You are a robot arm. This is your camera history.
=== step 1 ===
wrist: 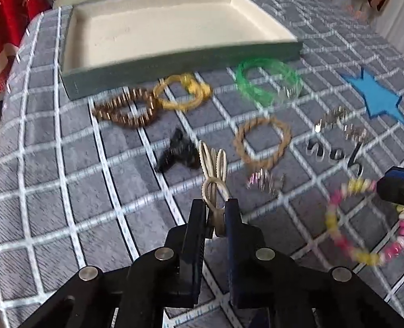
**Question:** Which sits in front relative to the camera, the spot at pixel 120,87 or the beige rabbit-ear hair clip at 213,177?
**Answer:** the beige rabbit-ear hair clip at 213,177

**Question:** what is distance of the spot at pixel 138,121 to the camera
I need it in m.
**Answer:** 0.209 meters

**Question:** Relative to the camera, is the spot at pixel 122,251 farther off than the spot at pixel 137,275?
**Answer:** yes

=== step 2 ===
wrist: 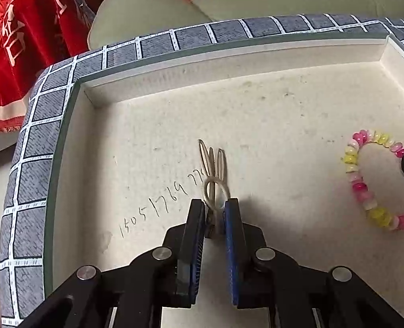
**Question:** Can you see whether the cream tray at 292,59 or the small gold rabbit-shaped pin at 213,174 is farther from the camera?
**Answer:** the cream tray

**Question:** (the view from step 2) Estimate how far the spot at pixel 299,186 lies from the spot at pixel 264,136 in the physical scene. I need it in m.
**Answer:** 0.041 meters

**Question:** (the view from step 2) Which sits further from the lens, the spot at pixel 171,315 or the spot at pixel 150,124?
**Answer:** the spot at pixel 150,124

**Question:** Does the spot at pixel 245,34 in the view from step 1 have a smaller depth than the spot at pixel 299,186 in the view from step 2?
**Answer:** no

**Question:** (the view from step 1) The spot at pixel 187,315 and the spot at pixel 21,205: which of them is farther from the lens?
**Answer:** the spot at pixel 21,205

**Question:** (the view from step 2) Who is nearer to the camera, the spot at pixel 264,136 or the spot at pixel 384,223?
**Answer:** the spot at pixel 384,223

